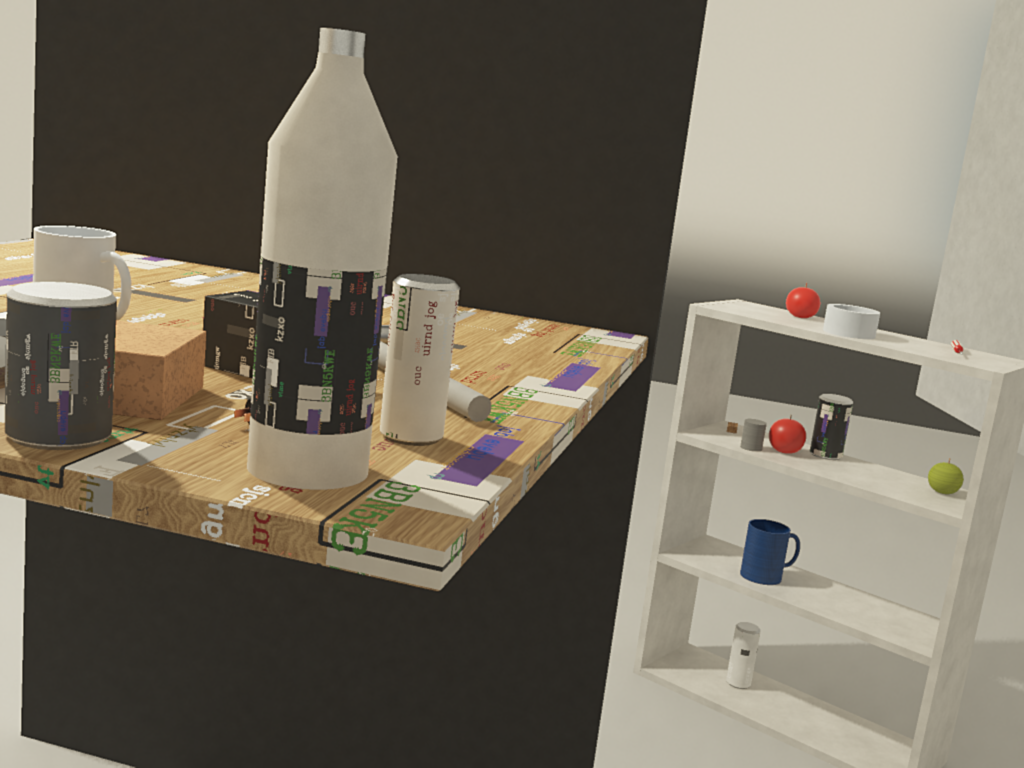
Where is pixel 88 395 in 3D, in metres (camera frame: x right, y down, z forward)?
(-0.303, 0.008, 0.813)

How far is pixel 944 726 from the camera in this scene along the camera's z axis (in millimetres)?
2177

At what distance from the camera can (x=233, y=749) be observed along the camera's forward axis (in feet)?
6.12

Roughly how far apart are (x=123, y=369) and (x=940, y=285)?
5.41m

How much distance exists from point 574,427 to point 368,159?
428mm

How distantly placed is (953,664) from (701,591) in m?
0.91

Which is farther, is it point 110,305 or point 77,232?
point 77,232

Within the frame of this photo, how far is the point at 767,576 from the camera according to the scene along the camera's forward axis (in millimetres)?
2297

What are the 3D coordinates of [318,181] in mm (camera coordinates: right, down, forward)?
(-127, -133, 747)

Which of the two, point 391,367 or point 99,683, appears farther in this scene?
point 99,683

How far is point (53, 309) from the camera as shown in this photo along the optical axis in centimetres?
78.6

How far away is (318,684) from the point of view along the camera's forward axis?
5.903ft

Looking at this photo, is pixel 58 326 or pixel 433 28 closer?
pixel 58 326

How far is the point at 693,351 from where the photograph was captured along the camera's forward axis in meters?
2.31

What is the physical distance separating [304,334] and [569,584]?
38.18 inches

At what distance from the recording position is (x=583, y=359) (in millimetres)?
1353

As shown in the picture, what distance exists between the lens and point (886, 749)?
224.8 cm
